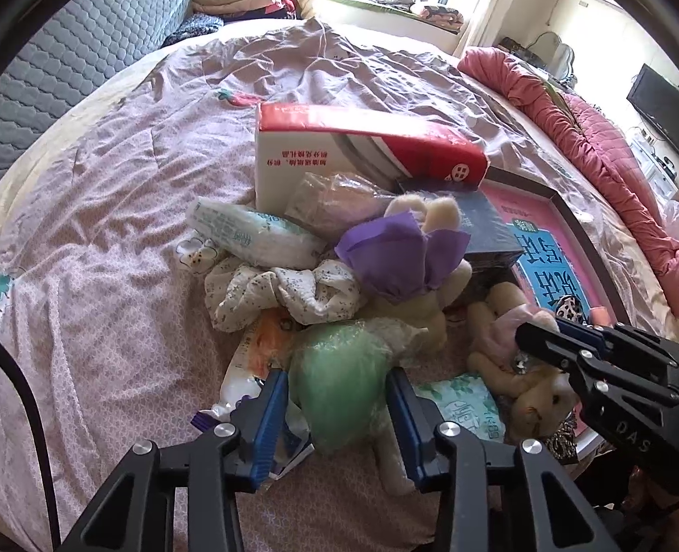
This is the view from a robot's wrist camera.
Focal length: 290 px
[request] Tell me how far into the scene the purple-wrapped plush seen at column 406, row 255 sits, measured from the camera. I need it in cm.
[reply] 12.0
[request] Work out how far pixel column 379, row 310 is from the camera's viewpoint. I need it in cm.
[reply] 13.9
[request] Looking at this photo, what's the depth of pixel column 151, row 402? I need it in cm.
[reply] 11.9
[request] Give me the range from the camera to the bed seen at column 109, row 173. I need it in cm.
[reply] 20.8
